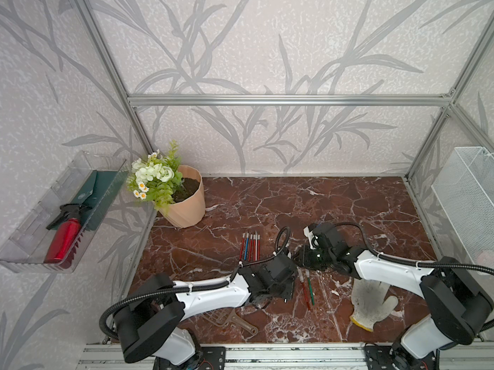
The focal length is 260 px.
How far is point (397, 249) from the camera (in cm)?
99.0
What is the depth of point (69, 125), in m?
0.722
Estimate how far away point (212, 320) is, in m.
0.824
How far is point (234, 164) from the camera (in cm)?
123.0
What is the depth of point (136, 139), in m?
1.067
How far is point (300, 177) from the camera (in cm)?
123.9
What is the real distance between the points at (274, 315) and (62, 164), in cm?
75.0
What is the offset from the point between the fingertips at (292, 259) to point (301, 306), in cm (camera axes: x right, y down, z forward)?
2.7, 14.8, -3.0
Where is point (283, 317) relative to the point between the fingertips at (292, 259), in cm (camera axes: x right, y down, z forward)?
-3.3, 17.5, -4.9
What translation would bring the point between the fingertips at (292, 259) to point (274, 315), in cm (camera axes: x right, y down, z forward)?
-6.0, 17.0, -4.6
